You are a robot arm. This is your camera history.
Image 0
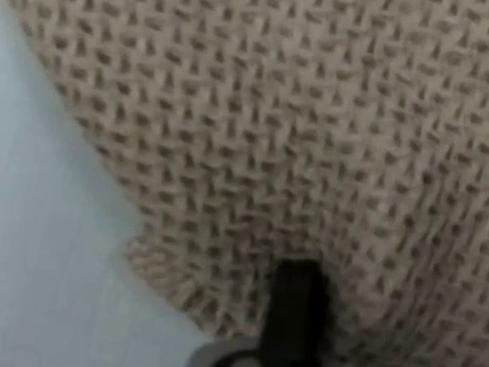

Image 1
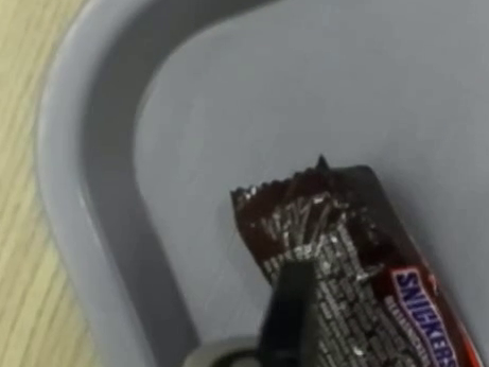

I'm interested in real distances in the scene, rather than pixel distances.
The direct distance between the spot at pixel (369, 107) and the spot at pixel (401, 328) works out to 6 cm.
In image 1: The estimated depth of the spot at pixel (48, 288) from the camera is 22 cm.
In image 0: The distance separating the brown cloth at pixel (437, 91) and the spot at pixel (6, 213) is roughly 9 cm.
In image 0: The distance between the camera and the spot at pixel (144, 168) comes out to 15 cm.
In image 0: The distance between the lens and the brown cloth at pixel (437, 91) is 14 cm.
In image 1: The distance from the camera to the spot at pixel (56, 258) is 22 cm.
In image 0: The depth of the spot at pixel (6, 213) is 17 cm.
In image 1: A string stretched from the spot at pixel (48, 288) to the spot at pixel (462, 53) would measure 13 cm.
